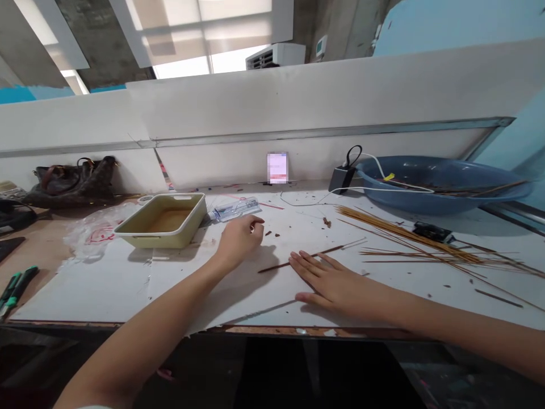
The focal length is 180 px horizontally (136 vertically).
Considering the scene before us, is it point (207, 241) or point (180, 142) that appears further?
point (180, 142)

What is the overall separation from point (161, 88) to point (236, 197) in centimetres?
54.7

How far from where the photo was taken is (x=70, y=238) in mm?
416

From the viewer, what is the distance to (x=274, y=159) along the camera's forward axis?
76.5 cm

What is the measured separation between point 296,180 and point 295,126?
0.301 metres

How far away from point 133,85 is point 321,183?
841 mm

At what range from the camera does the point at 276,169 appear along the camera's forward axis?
774 millimetres

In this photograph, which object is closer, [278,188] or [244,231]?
[244,231]

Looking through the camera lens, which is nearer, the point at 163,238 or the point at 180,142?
the point at 163,238

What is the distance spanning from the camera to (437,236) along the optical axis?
546mm

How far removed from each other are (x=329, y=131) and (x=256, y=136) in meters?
0.266

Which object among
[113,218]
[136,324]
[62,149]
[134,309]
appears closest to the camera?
[136,324]

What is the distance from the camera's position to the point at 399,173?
81.4 cm

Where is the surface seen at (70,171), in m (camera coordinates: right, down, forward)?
(-0.943, -0.210, 0.658)

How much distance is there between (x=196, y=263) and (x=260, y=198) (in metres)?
0.413

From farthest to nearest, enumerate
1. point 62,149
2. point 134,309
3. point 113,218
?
point 62,149, point 113,218, point 134,309

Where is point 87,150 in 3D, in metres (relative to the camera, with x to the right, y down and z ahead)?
(-0.785, -0.312, 0.615)

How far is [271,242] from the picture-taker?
0.487 meters

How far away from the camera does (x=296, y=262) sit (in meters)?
0.412

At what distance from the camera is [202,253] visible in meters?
0.434

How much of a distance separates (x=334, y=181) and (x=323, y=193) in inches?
2.95

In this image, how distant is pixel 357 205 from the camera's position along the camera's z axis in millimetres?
697

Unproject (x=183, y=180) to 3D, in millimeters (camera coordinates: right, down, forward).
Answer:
(-419, -154, 767)
